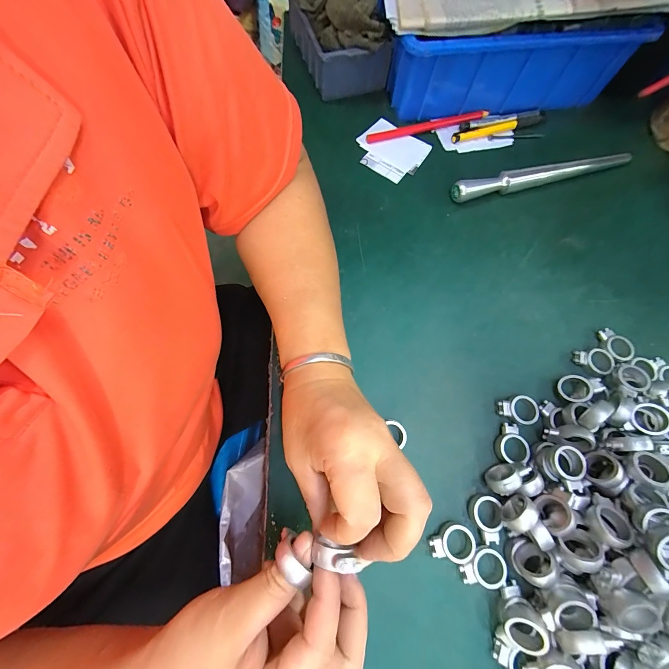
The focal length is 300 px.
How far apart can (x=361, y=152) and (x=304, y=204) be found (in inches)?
7.17

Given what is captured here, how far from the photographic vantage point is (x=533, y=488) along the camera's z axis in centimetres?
23.2

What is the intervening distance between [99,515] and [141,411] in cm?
6.4

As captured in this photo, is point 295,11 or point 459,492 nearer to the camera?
point 459,492

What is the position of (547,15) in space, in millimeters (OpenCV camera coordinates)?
(211, -316, 296)

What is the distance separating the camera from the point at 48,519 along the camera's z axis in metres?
0.159

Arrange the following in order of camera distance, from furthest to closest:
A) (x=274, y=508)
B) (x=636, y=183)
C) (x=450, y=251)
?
(x=636, y=183), (x=450, y=251), (x=274, y=508)

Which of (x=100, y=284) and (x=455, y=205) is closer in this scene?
(x=100, y=284)

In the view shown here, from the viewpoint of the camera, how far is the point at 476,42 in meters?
0.316

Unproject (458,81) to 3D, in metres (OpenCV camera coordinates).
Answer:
(0.147, -0.301, 0.355)

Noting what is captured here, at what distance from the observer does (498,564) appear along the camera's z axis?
226 millimetres

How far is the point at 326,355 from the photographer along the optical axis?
21.3 cm

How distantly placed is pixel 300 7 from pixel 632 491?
60.2 cm

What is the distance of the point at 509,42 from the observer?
0.311 metres

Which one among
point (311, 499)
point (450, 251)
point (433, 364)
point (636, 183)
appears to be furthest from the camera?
point (636, 183)

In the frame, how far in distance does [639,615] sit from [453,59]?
1.630ft

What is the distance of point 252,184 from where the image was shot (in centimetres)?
21.1

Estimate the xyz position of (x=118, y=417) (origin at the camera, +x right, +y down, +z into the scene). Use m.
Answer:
(-0.129, 0.050, 0.179)

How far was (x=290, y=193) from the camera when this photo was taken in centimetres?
23.7

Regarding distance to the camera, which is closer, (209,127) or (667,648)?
(209,127)

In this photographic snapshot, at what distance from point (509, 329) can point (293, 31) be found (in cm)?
50.3

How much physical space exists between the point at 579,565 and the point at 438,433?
0.119m

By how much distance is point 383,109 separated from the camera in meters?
0.383
